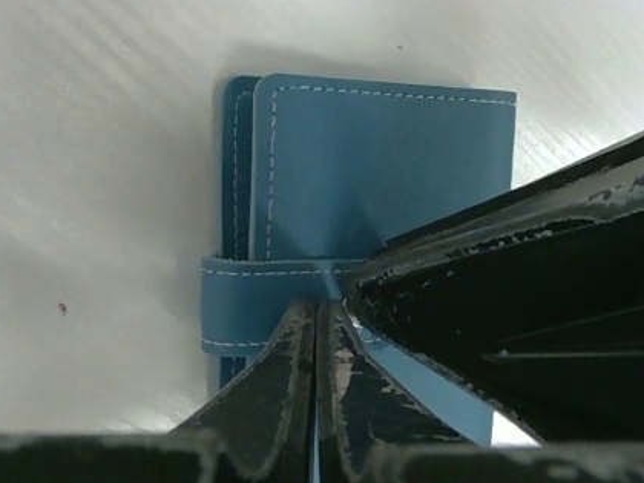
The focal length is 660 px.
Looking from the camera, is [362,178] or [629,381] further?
[362,178]

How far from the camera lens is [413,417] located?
3.22 inches

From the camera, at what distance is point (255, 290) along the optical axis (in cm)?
14.5

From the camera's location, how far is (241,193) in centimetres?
15.0

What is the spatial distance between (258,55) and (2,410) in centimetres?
9.7

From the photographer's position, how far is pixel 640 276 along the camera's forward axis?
0.096m

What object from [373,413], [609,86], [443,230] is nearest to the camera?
[373,413]

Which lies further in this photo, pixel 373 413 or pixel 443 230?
pixel 443 230

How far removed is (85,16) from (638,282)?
4.62 inches

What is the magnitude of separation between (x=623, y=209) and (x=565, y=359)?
3.3cm

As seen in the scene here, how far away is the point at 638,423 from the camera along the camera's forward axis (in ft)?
0.347

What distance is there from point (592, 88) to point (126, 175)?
0.141 meters

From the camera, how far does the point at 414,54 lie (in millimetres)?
172

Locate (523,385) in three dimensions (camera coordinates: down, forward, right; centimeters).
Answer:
(2.6, 12.0, 3.7)

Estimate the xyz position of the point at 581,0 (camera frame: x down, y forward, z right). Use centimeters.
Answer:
(-7.1, 19.3, 7.7)

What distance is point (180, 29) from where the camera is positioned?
147mm

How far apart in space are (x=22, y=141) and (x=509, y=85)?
0.420ft

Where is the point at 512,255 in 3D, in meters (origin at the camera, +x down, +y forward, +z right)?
(0.002, 0.110, 0.032)

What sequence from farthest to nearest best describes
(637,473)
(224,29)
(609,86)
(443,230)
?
1. (609,86)
2. (224,29)
3. (443,230)
4. (637,473)

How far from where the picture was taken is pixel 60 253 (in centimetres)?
14.3

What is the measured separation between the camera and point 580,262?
102 mm
